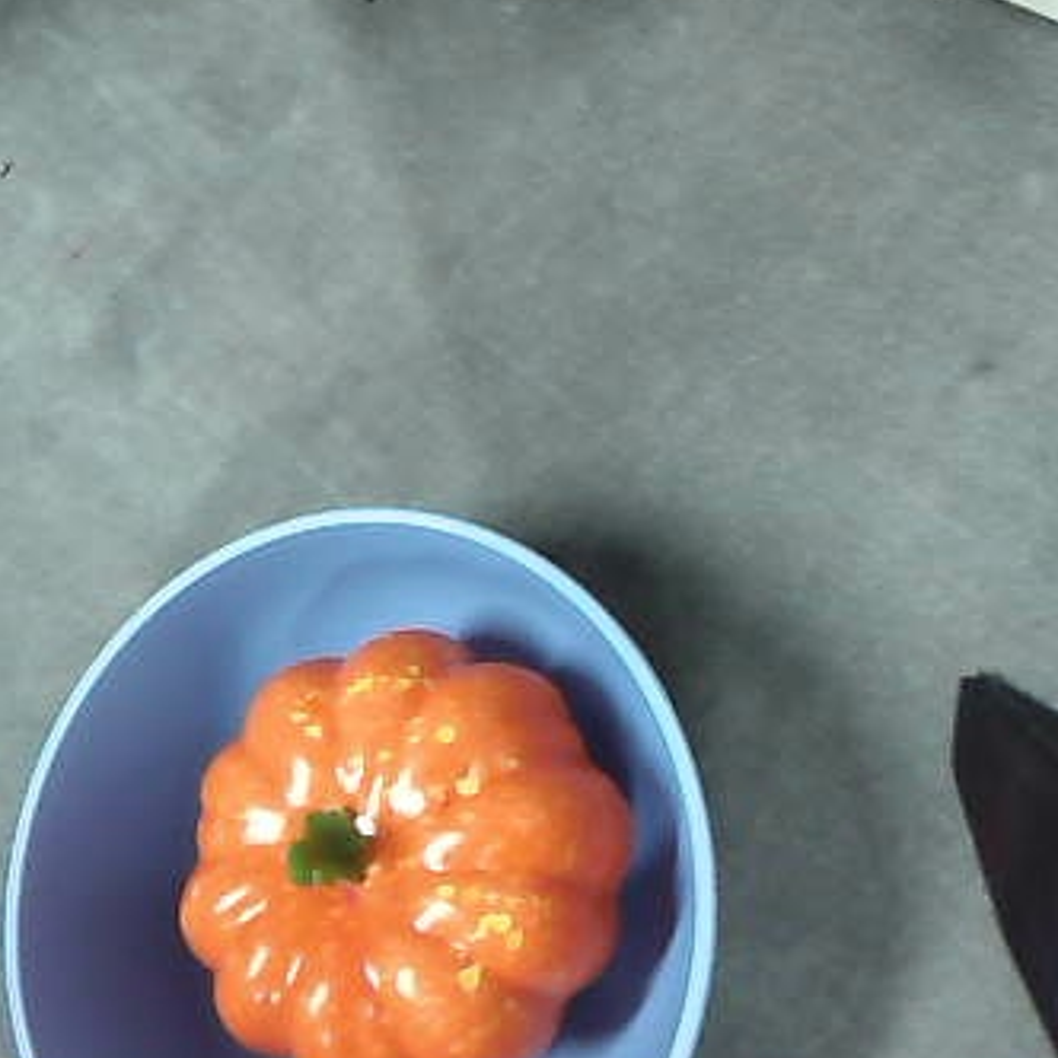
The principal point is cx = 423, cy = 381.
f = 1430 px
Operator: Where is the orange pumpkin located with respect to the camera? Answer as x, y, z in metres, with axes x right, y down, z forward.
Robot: -0.001, 0.078, 0.244
